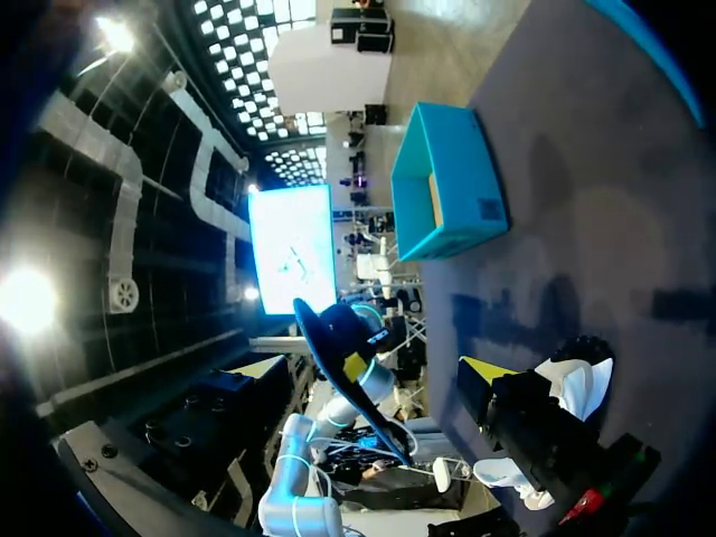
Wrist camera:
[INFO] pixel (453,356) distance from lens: 68 cm
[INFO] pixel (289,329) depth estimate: 682 cm
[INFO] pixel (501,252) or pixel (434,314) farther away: Pixel (434,314)
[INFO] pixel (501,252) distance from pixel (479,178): 15 cm
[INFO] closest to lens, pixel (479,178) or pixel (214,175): Pixel (479,178)
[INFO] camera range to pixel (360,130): 623 cm
